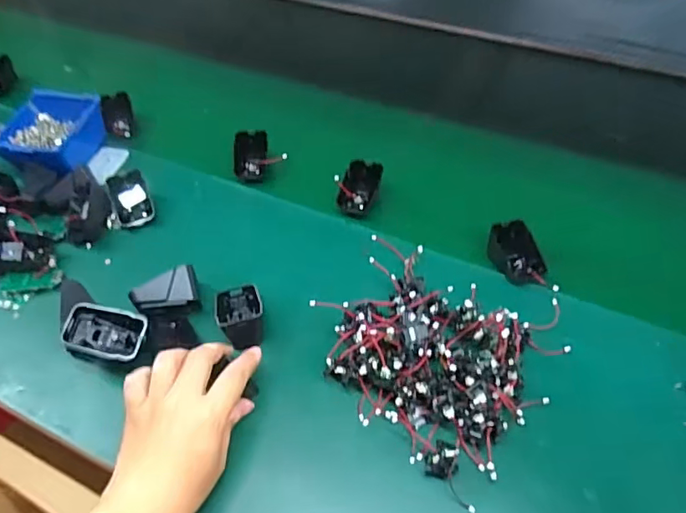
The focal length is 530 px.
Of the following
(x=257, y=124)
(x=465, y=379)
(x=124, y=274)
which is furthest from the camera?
(x=257, y=124)

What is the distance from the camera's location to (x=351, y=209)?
25.09 inches

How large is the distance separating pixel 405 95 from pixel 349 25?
0.631 feet

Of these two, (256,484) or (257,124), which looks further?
(257,124)

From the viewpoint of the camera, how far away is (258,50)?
1135 millimetres

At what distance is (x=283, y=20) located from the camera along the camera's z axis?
112.2 cm

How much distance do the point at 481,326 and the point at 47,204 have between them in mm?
526

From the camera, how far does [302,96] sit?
811 millimetres

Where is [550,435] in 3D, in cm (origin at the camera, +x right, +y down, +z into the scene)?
(18.0, 15.6, 45.3)

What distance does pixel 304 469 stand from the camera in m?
0.450

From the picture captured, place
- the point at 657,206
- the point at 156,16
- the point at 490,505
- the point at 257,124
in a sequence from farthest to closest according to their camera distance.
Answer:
the point at 156,16
the point at 657,206
the point at 257,124
the point at 490,505

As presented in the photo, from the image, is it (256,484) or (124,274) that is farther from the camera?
(124,274)

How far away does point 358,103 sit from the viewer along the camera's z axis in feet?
2.667

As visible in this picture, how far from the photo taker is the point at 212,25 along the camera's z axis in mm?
1124

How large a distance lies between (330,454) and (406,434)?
0.223ft

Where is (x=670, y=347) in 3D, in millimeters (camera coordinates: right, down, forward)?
(317, 88, 506)

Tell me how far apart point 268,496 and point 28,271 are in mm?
373

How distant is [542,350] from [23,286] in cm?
55.3

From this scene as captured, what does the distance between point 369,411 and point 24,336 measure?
0.367 metres

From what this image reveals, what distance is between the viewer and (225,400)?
16.94 inches

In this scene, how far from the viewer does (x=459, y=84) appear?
1155mm

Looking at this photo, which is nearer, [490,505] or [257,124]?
[490,505]

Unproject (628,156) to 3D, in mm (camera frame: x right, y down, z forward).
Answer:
(545, -190, 1004)
